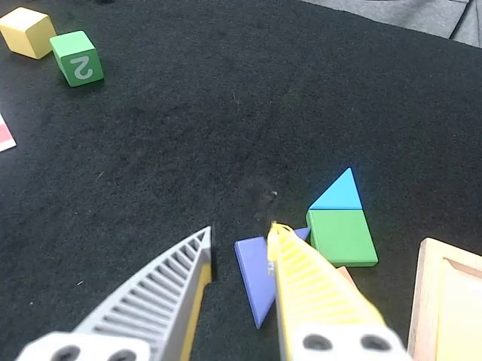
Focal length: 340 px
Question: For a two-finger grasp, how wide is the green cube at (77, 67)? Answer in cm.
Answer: 2.9

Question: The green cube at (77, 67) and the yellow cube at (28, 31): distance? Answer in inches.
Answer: 2.0

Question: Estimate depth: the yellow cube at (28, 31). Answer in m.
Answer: 0.266

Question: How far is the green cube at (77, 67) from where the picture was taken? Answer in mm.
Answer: 262

